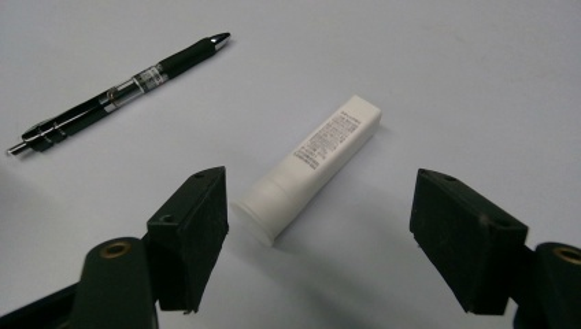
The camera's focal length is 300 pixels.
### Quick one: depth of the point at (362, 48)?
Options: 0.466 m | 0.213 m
0.213 m

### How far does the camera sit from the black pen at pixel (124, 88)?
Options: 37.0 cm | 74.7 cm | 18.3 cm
18.3 cm

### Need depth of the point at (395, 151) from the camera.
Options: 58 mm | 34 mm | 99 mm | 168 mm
168 mm

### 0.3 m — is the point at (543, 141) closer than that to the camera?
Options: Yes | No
Yes

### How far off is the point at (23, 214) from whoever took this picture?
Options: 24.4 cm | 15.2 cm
15.2 cm

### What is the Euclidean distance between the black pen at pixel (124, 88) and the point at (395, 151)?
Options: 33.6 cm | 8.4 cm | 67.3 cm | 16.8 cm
16.8 cm

